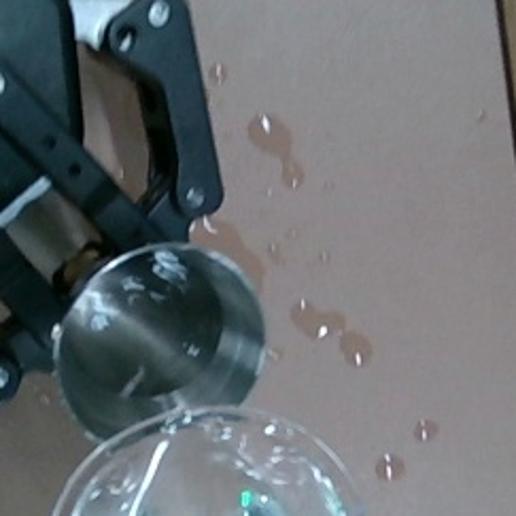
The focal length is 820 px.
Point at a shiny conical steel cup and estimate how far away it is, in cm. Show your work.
Location: (160, 336)
Opposite edges: (56, 359), (260, 308)
Span in the image = sqrt((260 - 56)**2 + (359 - 308)**2) = 210 px
Real span ~ 4.2 cm
Distance = focal length * real span / span in the image = 820 * 4.2 / 210 = 16.4 cm
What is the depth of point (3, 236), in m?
0.185
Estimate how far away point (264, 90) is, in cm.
28.5
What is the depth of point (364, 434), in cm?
34.1
